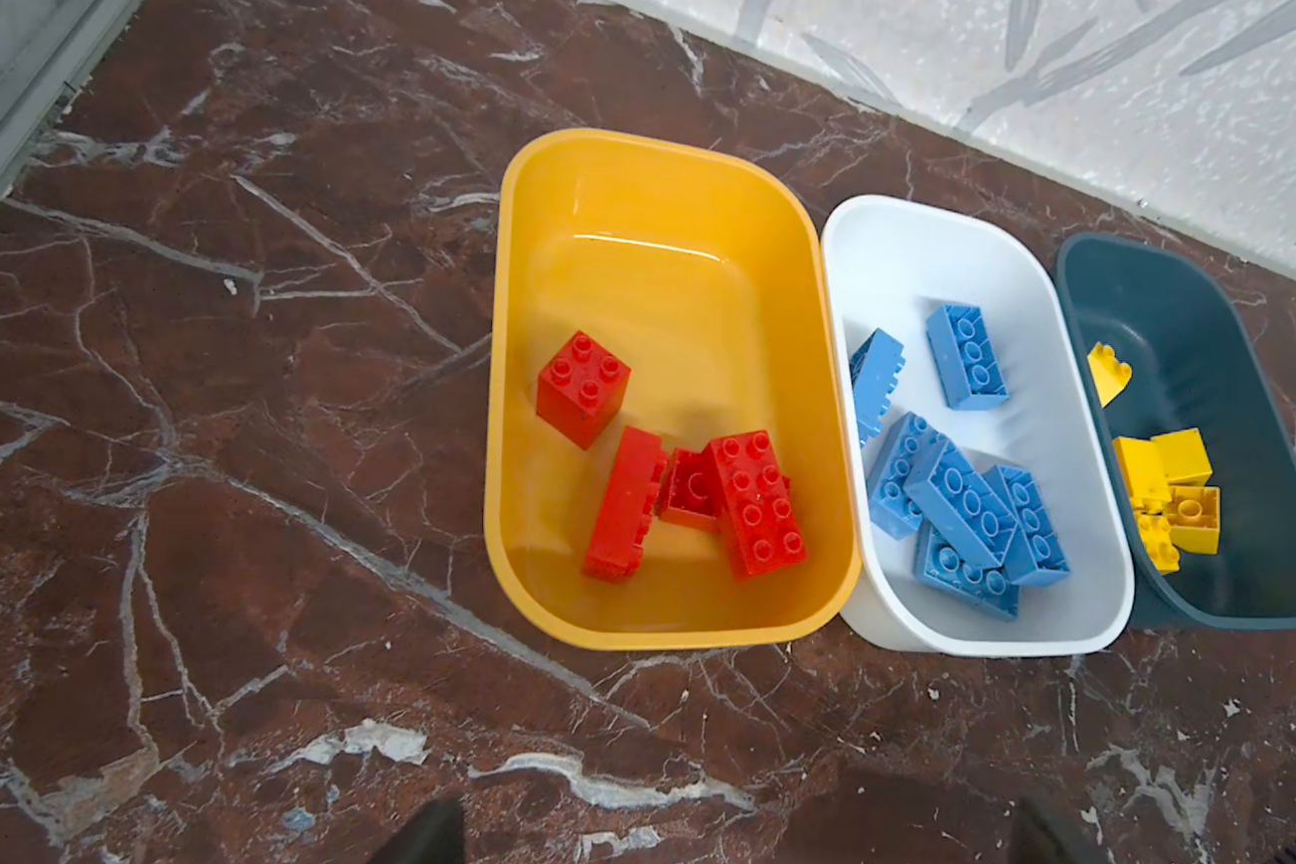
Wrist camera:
Input: Which direction, right or left, would a robot push the blue lego near (955, 325) to get it to the short red lego near (584, 379)? Format: JSON
Output: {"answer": "left"}
Input: To reach the short red lego near (584, 379), does the shallow white plastic tub near (909, 255) need to go left or right, judging by the image? Format: JSON
Output: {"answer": "left"}
Input: How far should the shallow yellow plastic tub near (657, 247) move left/right, up/down and forward/back, in the camera's frame, to reach where the short red lego near (584, 379) is? I need it in mm. Positive means right and down and forward. Format: JSON
Output: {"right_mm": -25, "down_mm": 84, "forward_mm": -84}
Input: From this view, does the short red lego near (584, 379) appear narrower than 63 millimeters? Format: JSON
Output: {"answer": true}
